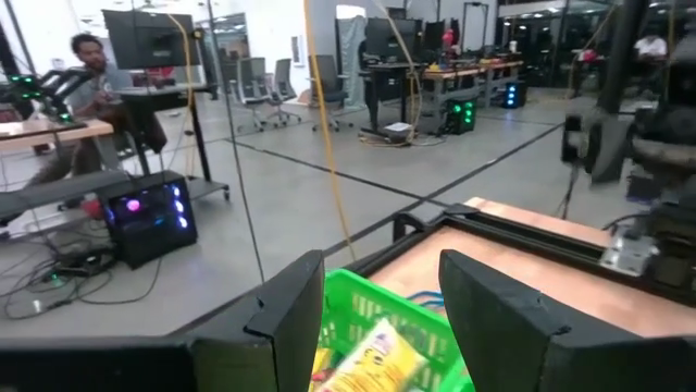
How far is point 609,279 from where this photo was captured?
1.819 feet

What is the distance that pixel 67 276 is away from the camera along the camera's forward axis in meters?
2.131

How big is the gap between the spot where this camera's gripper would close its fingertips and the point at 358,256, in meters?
2.153

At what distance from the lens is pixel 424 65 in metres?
4.452

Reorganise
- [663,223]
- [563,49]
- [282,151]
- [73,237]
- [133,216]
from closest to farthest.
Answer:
[663,223] → [133,216] → [73,237] → [282,151] → [563,49]

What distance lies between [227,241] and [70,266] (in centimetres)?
93.4

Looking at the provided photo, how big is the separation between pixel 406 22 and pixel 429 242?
4171 millimetres

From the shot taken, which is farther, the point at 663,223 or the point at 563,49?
the point at 563,49

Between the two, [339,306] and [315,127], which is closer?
[339,306]

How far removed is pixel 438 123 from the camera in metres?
4.707

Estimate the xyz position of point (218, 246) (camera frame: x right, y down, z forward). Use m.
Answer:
(-0.901, 0.320, 2.388)

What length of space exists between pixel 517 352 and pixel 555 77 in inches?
254.85

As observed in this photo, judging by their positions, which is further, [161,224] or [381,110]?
[381,110]

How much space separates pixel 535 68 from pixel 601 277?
5.854 metres

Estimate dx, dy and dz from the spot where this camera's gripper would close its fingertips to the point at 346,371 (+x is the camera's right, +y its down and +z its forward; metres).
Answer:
(-0.012, 0.067, 0.066)

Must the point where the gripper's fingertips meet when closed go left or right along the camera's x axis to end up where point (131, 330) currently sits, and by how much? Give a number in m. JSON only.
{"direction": "left", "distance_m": 1.080}

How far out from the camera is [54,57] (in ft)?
10.632

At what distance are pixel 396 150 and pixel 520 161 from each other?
1.357m

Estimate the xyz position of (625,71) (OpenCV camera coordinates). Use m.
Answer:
(0.676, -0.314, 0.856)

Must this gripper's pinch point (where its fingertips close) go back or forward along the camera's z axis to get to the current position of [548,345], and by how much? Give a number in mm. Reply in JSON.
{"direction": "back", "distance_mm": 52}

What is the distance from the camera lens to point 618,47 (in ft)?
2.789

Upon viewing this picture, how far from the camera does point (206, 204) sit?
3047mm

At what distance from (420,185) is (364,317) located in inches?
118.94

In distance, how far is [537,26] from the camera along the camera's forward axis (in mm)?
5251

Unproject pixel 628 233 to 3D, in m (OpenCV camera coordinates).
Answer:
(0.495, 0.061, 0.623)

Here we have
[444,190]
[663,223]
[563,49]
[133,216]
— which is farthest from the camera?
[563,49]

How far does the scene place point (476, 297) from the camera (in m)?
0.081
